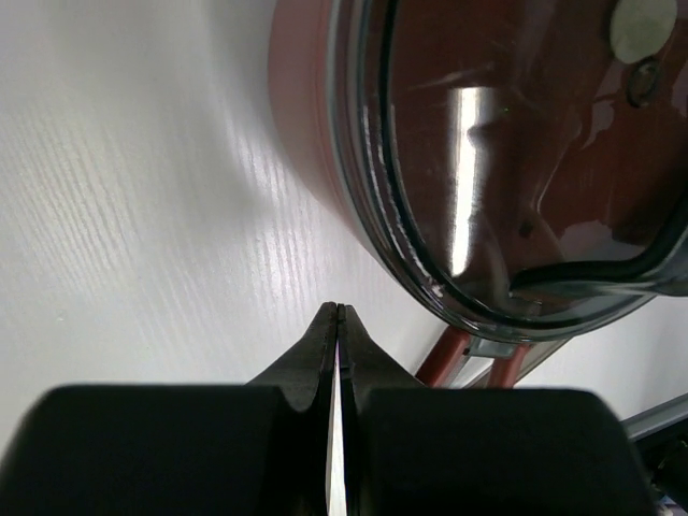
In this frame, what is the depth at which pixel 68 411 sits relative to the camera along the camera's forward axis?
0.033 metres

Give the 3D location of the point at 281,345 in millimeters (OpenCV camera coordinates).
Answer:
(-35, 45, 225)

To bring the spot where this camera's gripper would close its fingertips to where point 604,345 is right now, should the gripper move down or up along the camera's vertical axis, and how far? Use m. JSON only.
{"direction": "down", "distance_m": 0.046}

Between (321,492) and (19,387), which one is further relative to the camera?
(19,387)

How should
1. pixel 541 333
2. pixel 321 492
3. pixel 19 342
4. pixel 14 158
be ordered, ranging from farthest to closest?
pixel 19 342
pixel 14 158
pixel 541 333
pixel 321 492

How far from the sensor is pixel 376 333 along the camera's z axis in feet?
0.798

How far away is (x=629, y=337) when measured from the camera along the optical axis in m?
0.332

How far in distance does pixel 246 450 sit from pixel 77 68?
17.1cm

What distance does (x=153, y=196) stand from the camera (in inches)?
6.90

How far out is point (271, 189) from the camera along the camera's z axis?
0.191 meters

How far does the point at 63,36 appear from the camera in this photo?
14.6cm

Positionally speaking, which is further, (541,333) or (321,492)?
(541,333)

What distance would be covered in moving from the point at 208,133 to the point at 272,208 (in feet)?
0.138

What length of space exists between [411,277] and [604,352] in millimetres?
305

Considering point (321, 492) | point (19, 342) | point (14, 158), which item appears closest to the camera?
point (321, 492)

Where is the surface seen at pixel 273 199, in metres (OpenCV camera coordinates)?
(-0.033, -0.029, 0.193)

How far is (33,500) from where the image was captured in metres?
0.029

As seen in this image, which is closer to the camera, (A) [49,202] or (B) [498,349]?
(B) [498,349]

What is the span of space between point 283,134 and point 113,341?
0.123 metres

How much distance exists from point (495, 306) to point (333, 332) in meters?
0.045

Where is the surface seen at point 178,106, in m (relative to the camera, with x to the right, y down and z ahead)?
(-0.066, -0.062, 0.166)

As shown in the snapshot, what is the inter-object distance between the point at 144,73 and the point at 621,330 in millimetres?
360

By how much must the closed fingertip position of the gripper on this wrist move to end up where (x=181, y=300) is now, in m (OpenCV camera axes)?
(-0.075, -0.001, 0.047)

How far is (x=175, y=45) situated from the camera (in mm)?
158

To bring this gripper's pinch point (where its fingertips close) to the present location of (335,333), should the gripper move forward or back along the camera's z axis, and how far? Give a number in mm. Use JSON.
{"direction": "back", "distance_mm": 34}

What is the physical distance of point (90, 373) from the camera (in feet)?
0.639

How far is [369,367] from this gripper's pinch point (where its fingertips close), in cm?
6.0
